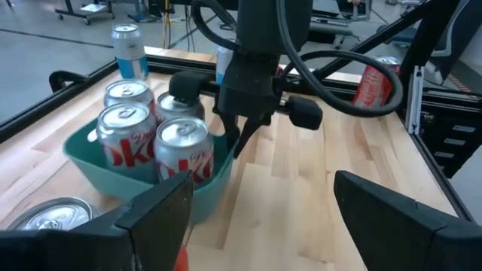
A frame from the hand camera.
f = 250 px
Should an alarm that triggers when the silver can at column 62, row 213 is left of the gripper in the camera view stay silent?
no

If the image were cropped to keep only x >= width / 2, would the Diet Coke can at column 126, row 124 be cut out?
yes

